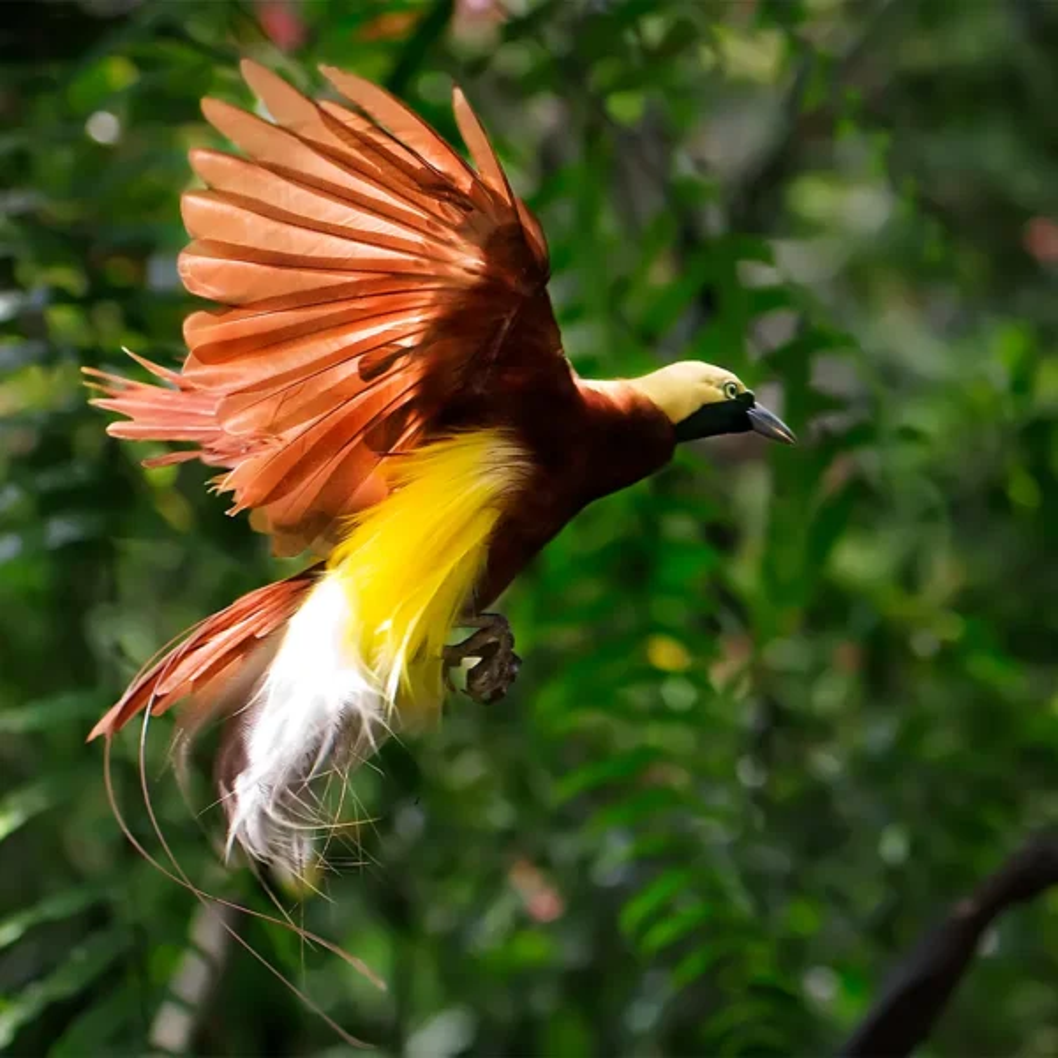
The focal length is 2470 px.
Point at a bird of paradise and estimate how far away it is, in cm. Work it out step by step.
Pixel: (378, 436)
Endpoints: (300, 866), (455, 90)
Apparent span = sqrt((455 - 300)^2 + (866 - 90)^2) = 791 px
Actual span: about 34.0 cm
Depth = focal length * actual span / apparent span = 2470 * 34.0 / 791 = 106.2 cm
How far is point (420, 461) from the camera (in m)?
1.078
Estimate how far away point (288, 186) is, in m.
0.979
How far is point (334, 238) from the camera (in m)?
0.996
